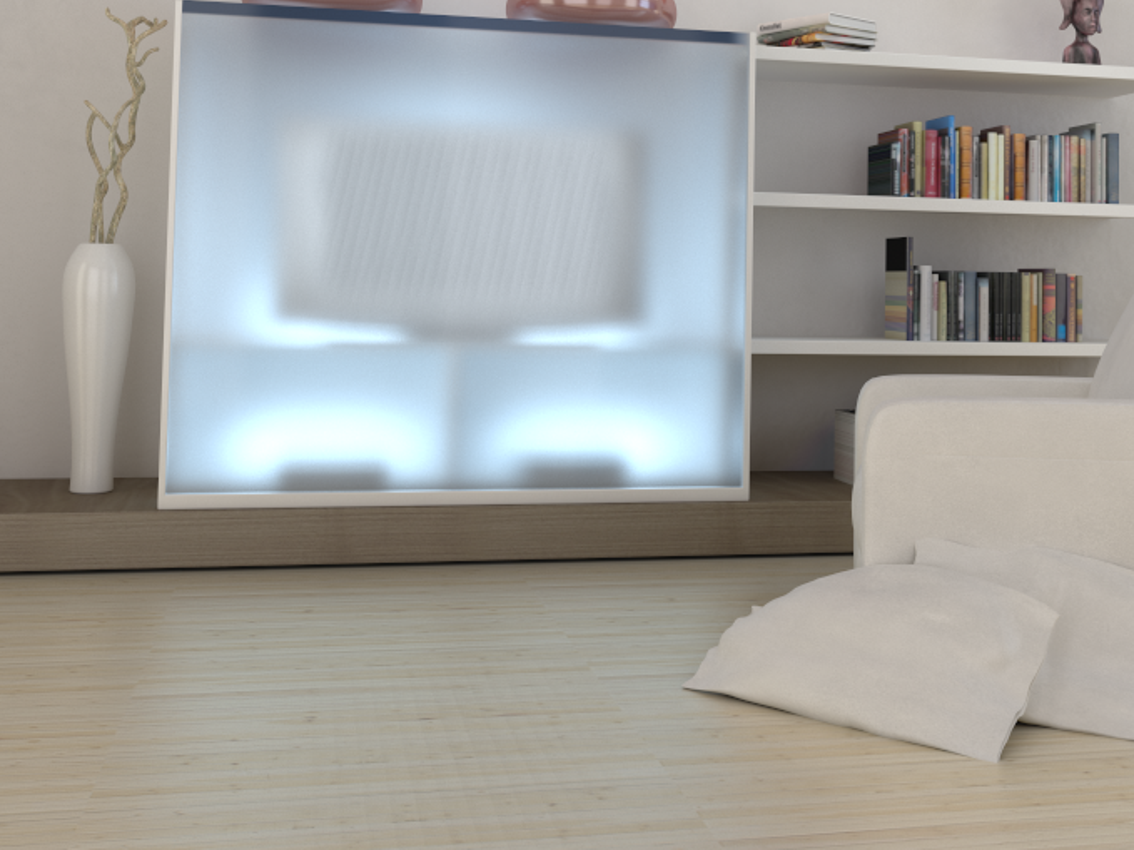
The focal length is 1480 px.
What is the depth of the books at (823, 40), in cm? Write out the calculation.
Edges: (759, 39), (874, 43)
Real span ~ 38.6 cm
Span in the image = sqrt((874 - 759)**2 + (43 - 39)**2) = 115 px
Depth = focal length * real span / span in the image = 1480 * 38.6 / 115 = 496.8 cm
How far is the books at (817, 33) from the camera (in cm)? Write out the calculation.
Edges: (759, 32), (875, 36)
Real span ~ 39.2 cm
Span in the image = sqrt((875 - 759)**2 + (36 - 32)**2) = 116 px
Depth = focal length * real span / span in the image = 1480 * 39.2 / 116 = 500.1 cm
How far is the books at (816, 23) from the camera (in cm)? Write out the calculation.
Edges: (760, 25), (875, 23)
Real span ~ 38.6 cm
Span in the image = sqrt((875 - 760)**2 + (25 - 23)**2) = 115 px
Depth = focal length * real span / span in the image = 1480 * 38.6 / 115 = 496.8 cm
